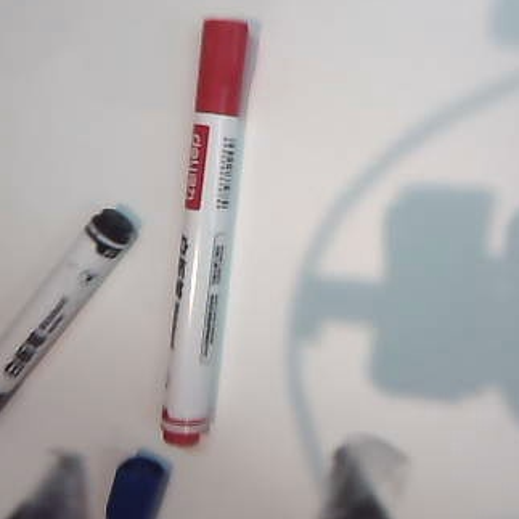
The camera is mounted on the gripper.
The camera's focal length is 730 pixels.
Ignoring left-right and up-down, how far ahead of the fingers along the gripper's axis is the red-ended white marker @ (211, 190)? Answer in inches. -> Approx. 5.6in.
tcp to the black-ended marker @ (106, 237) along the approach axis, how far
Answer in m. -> Approx. 0.141m.
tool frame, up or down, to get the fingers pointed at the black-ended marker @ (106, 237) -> Down.
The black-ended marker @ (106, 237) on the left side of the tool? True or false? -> True.
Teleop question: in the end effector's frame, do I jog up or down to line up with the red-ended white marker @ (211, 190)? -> Down.
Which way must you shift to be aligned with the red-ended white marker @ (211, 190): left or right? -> Left.
